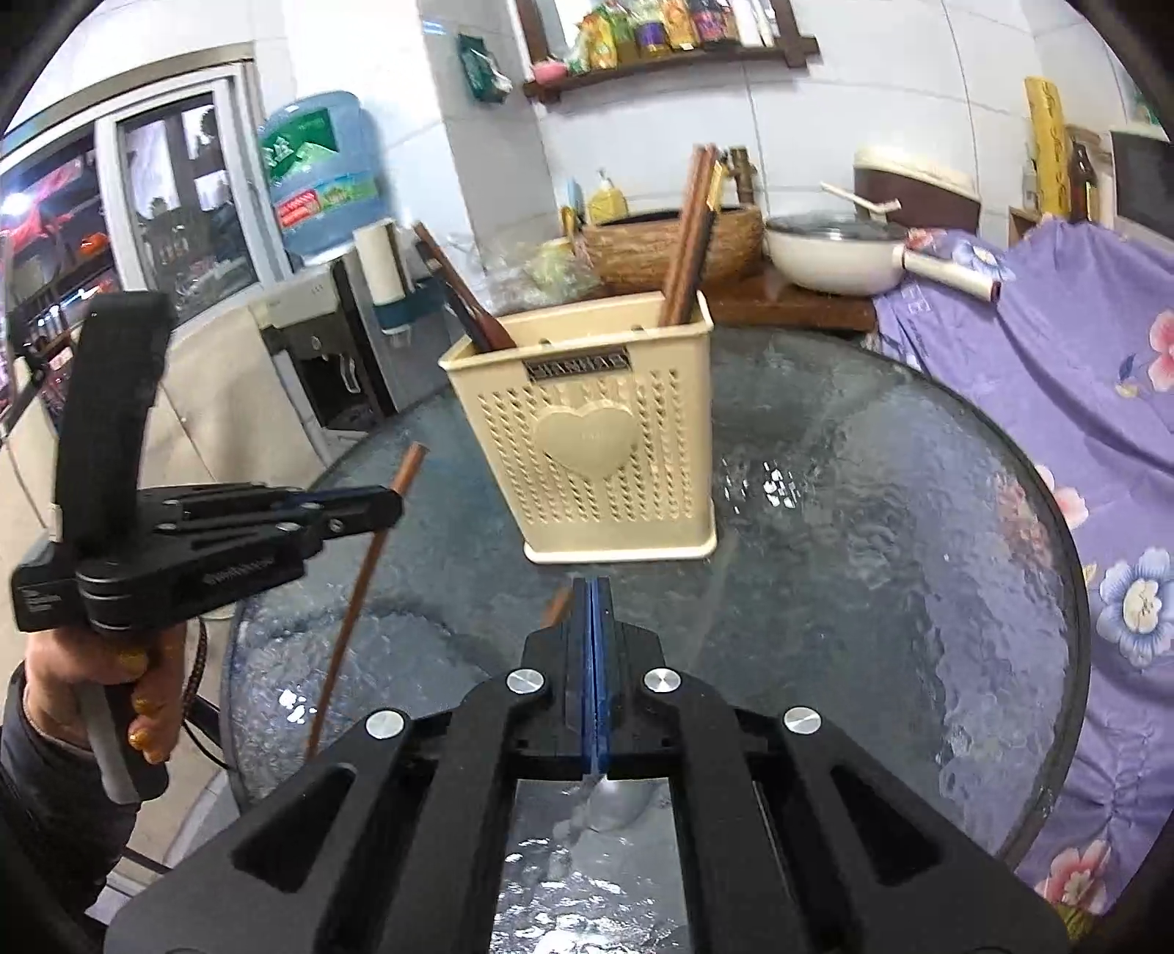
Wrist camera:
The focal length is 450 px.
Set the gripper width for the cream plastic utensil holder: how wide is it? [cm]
13.2
